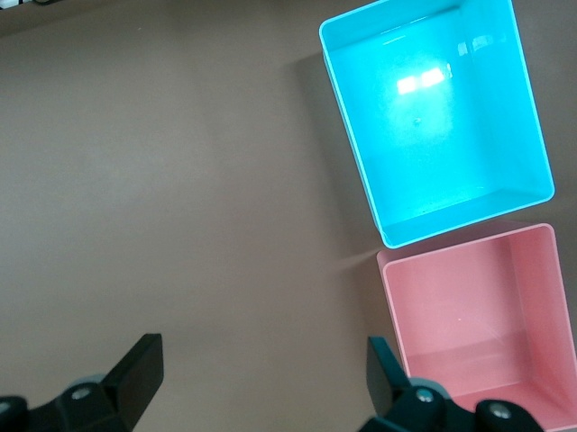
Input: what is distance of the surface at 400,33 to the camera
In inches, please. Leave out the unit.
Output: 21.3
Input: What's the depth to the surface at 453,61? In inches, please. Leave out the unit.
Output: 21.3
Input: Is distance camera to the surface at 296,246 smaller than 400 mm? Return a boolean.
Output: false
